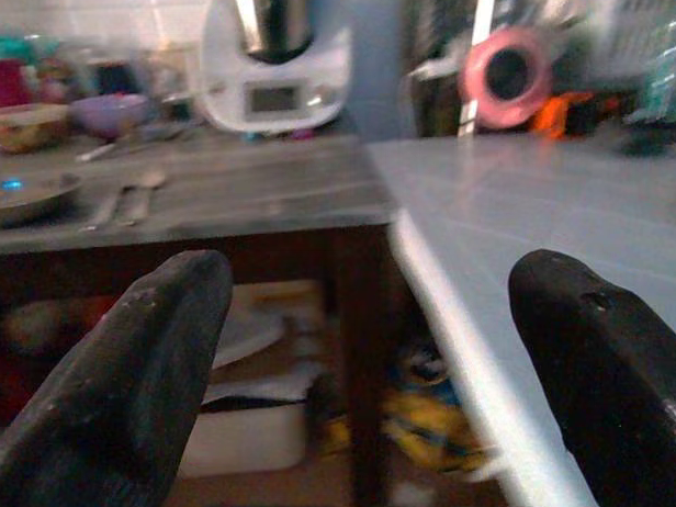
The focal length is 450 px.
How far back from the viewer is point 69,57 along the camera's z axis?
0.939 m

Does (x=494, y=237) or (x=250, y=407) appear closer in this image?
(x=494, y=237)

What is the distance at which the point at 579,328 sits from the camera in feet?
0.238

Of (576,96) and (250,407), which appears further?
(250,407)

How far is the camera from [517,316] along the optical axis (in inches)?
3.88

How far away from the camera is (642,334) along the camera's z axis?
0.212 ft

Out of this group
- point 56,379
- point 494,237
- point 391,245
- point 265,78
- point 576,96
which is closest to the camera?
point 56,379

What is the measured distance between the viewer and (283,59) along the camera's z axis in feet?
2.609

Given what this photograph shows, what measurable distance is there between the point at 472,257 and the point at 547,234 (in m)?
0.081

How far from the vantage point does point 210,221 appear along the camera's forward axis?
0.443 metres

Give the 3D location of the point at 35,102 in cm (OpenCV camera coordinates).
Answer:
(-62.8, -31.3, 92.1)

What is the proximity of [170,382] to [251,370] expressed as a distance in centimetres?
84.6

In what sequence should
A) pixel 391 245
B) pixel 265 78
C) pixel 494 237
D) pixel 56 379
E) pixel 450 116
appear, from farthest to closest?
pixel 450 116 → pixel 265 78 → pixel 391 245 → pixel 494 237 → pixel 56 379

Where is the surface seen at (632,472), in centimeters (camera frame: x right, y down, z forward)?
(4.1, 3.1, 6.1)

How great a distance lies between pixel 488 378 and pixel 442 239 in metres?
0.171

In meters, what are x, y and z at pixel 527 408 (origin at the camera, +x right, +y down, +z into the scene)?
(0.087, 0.072, 0.203)

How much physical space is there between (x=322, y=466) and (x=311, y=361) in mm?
247

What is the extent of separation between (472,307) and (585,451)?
0.703ft

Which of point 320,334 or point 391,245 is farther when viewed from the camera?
point 320,334

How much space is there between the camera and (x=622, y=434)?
63mm

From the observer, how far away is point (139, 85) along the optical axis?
97.3cm

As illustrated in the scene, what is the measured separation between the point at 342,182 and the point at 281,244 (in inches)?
4.77

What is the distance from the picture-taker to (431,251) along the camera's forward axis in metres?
0.359
